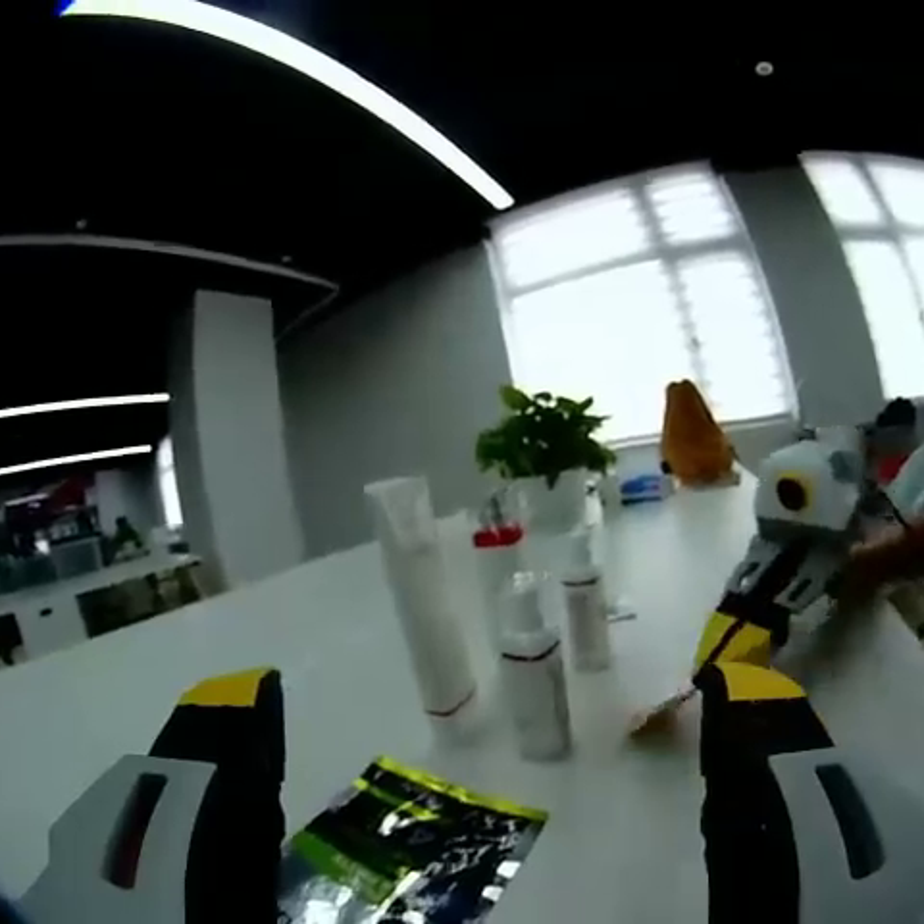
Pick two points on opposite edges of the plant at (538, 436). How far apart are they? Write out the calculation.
Actual span ≈ 32.2 cm
Endpoints: (490, 429), (608, 448)
Span in the image = √((608 − 490)² + (448 − 429)²) = 120 px
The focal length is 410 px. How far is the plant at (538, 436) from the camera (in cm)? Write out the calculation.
Distance = focal length × actual span / span in the image = 410 × 32.2 / 120 = 110.0 cm
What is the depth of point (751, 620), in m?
0.20
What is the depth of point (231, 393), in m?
2.36
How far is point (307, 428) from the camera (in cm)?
345.2
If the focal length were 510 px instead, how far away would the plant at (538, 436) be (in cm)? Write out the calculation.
Distance = focal length × actual span / span in the image = 510 × 32.2 / 120 = 136.8 cm
